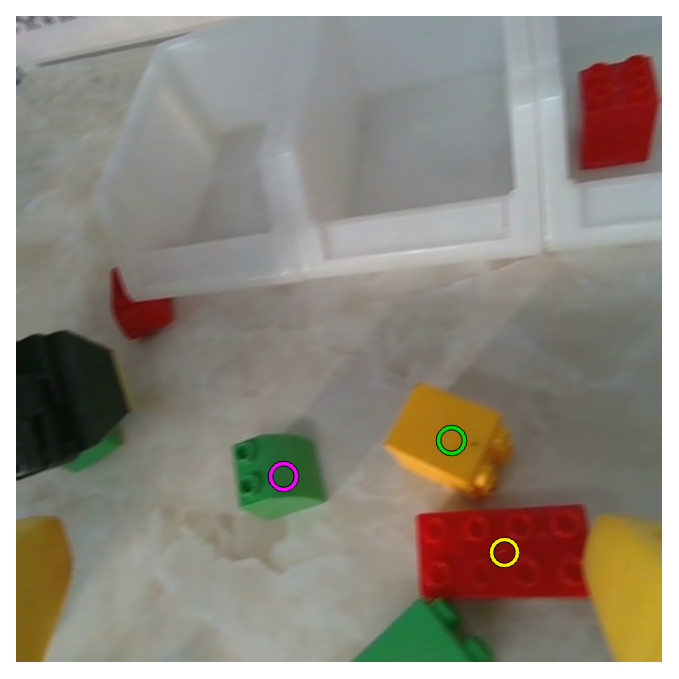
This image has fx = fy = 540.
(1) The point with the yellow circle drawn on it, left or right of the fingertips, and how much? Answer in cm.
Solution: 6.6cm right
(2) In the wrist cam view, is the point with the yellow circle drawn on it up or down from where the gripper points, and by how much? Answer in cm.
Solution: 8.4cm down
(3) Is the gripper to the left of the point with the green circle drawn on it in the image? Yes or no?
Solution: yes
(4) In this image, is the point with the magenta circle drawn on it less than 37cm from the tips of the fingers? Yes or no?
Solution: yes
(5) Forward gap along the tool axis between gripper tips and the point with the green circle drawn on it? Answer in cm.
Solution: 10.7cm
